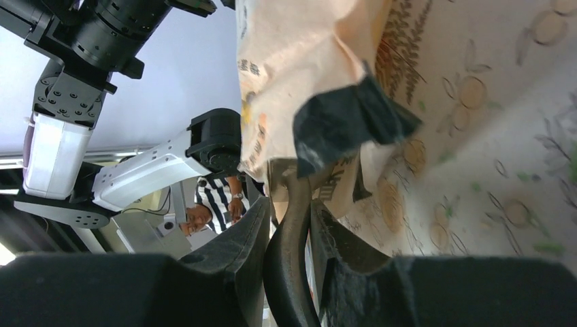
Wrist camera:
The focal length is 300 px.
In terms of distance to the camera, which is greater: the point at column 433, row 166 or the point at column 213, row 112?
The point at column 213, row 112 is the farther one.
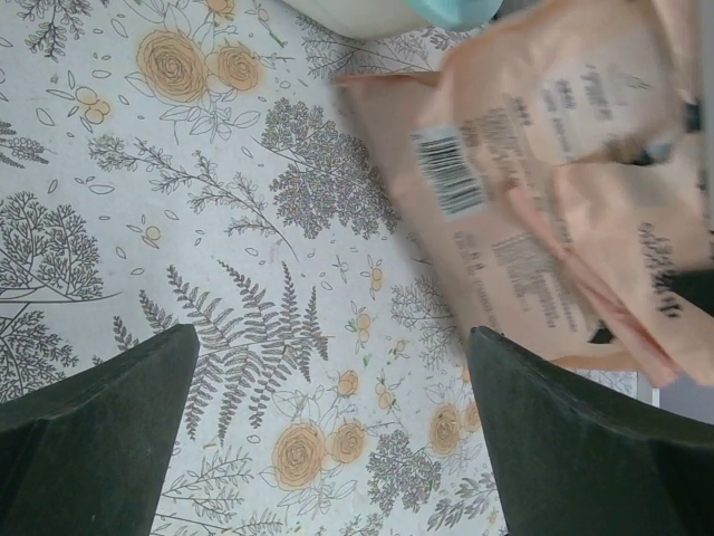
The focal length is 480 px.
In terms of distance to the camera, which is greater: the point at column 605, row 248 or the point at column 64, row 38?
The point at column 605, row 248 is the farther one.
